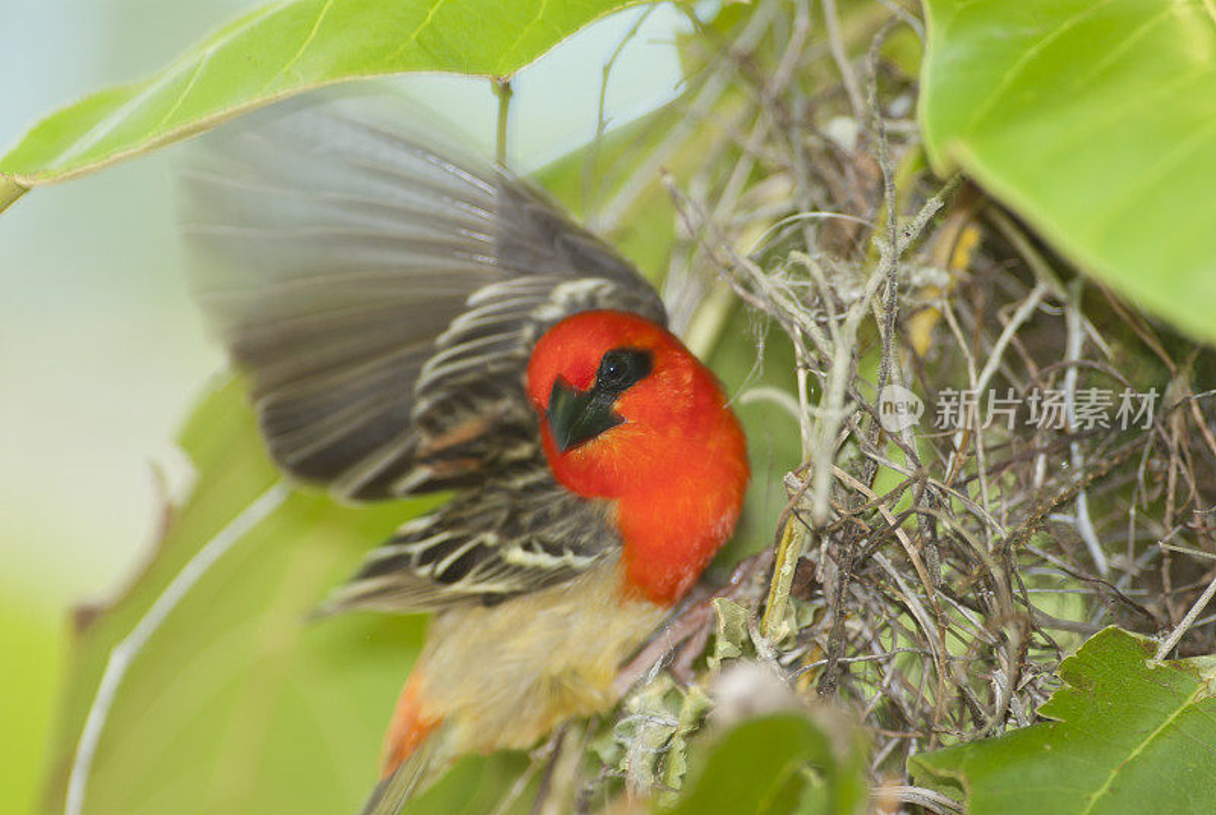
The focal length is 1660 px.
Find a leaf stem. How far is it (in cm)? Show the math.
Pixel: (502, 116)
Opposite edges: (500, 166), (503, 76)
Size in pixels = sqrt((503 - 500)^2 + (166 - 76)^2) = 90 px
Actual size ≈ 1.6 cm
Depth = focal length * actual size / size in pixels = 1660 * 1.6 / 90 = 29.5 cm
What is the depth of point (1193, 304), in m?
0.222
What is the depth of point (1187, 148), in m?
0.233
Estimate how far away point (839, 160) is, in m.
0.365
